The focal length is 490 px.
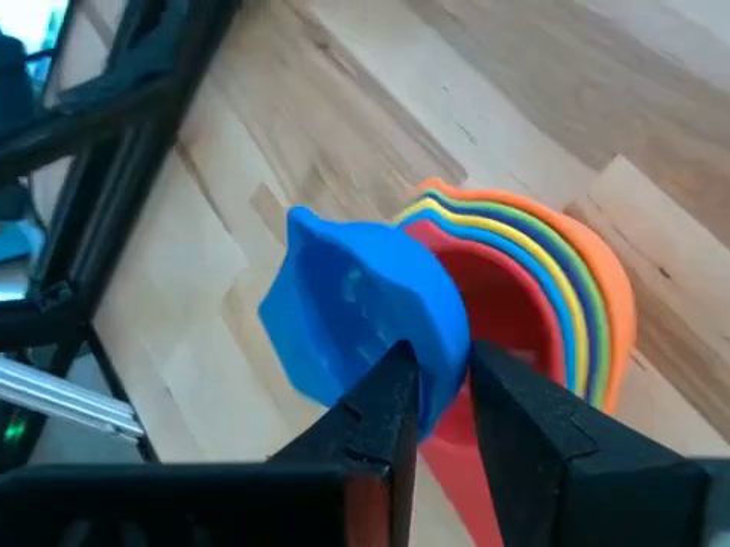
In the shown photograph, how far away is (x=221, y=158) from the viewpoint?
1.011 ft

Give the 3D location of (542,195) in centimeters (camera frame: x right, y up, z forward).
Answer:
(6.9, 3.1, 18.7)

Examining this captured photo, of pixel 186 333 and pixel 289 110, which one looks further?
pixel 186 333

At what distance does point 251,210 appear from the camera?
29.4 centimetres

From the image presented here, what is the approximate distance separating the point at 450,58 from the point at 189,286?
0.739ft

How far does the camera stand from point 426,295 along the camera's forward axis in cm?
10.1

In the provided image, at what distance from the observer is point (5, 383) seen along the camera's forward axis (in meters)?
0.367

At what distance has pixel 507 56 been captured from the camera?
0.192 metres

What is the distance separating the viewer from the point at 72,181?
0.383m

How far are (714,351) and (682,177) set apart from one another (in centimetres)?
5.9

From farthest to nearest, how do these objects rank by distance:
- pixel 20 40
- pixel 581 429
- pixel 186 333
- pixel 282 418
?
pixel 20 40
pixel 186 333
pixel 282 418
pixel 581 429

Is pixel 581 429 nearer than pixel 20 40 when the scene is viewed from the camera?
Yes

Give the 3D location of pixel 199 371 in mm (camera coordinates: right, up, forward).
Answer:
(-110, -66, 338)

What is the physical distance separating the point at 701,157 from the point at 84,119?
0.308 metres

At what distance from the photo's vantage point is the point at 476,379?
94mm

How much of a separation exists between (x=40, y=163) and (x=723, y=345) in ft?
1.137

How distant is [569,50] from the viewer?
17.7 cm
